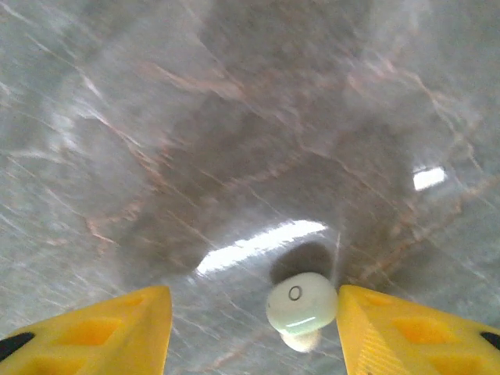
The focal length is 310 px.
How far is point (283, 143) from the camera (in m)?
0.074
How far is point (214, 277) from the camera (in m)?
0.098
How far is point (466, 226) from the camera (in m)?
0.079
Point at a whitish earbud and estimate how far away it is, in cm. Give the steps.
Pixel: (301, 306)
Edge pixels: (272, 288), (326, 324)
Size in the image = sqrt((326 - 272)**2 + (324 - 288)**2) = 65 px
Actual size ~ 1.9 cm
Distance = focal length * actual size / size in the image = 310 * 1.9 / 65 = 9.1 cm
